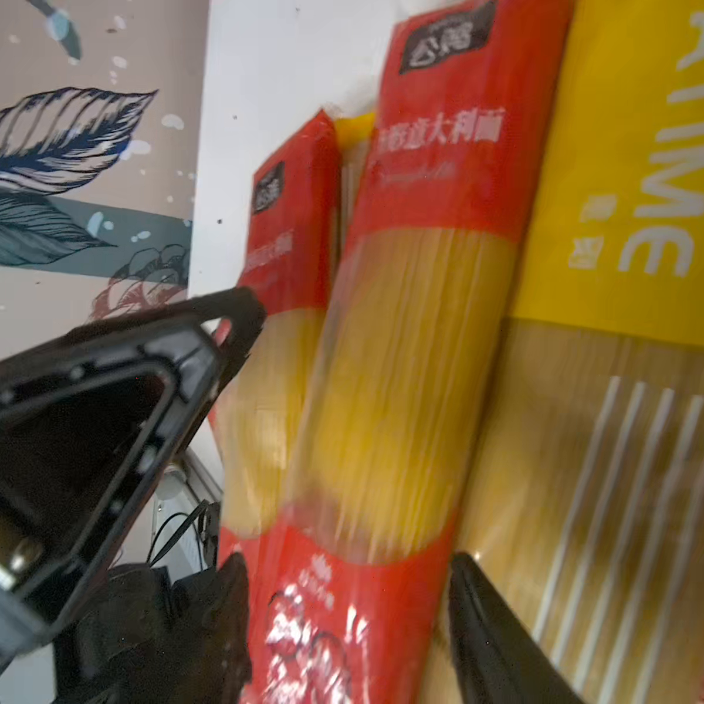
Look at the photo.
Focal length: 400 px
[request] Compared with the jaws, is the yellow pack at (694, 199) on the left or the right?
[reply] Right
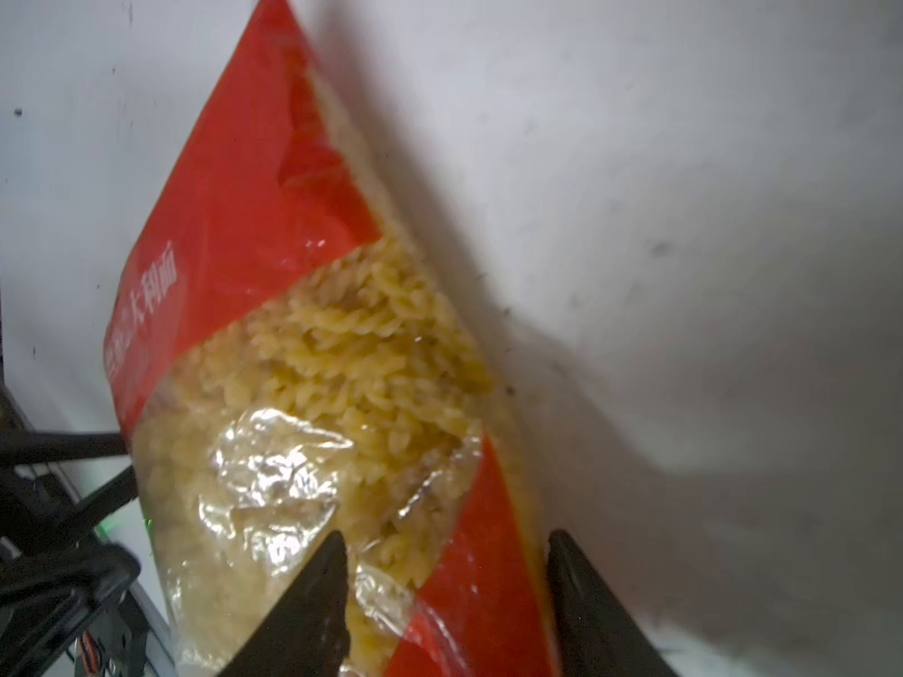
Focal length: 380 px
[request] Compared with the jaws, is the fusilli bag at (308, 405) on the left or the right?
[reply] Left
